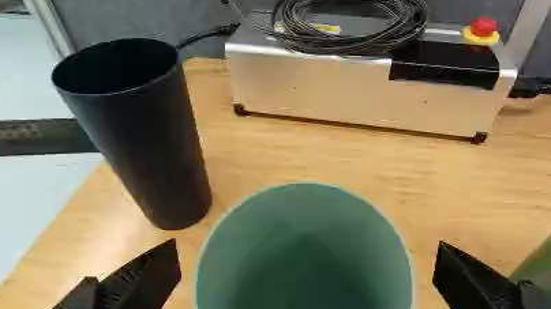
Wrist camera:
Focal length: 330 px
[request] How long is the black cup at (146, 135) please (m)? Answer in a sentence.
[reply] Lengthwise, the black cup at (146, 135) comes in at around 0.176 meters.
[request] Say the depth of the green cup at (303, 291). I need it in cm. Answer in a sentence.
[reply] In camera coordinates, the green cup at (303, 291) has a depth of 22.5 centimeters.
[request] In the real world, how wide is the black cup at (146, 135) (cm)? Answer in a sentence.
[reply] For the black cup at (146, 135), the width is 7.8 centimeters.
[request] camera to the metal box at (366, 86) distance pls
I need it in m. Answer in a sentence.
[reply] From the lens, the metal box at (366, 86) is about 0.404 meters away.
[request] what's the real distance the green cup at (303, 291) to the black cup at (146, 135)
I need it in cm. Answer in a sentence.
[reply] A straight line from the green cup at (303, 291) to the black cup at (146, 135) would be 16.2 centimeters long.
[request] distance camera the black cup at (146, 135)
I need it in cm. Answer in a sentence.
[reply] The black cup at (146, 135) appears at a camera distance of 24.1 centimeters.
